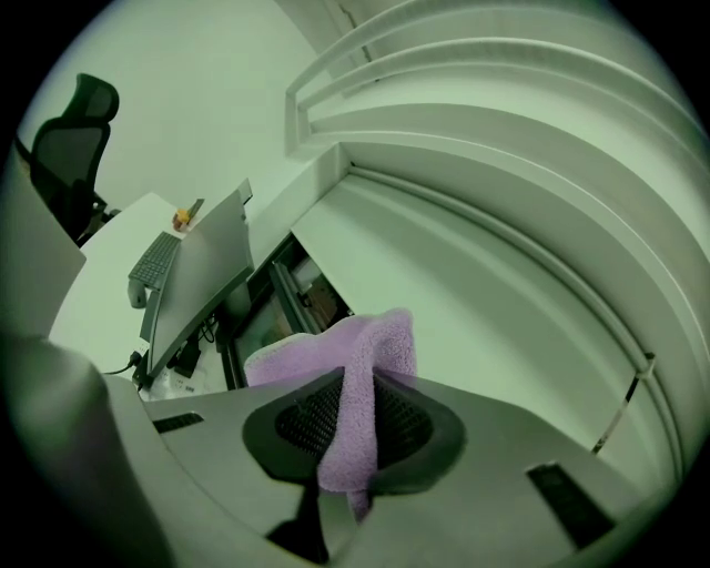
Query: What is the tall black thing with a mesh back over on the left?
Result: It is an office chair with a headrest.
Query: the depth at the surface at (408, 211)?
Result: Maybe 714mm.
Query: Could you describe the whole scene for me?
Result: A gripper with dark textured jaws is holding a fuzzy purple cloth in a pale, greenish-tinted office space. To the left is a white desk with a monitor, a keyboard and a mouse, with a black mesh chair beyond it. Plain white surfaces and curved-looking ledges fill the right side of the wide-angle view.
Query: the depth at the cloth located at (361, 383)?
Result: The camera is 97mm from the cloth located at (361, 383).
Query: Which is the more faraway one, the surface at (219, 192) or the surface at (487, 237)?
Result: I'd go with the surface at (219, 192).
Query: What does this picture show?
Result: It shows a fisheye view of a gripper holding a purple cloth near an office desk with a monitor and keyboard.
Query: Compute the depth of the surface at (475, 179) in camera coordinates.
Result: Its depth is about 459mm.
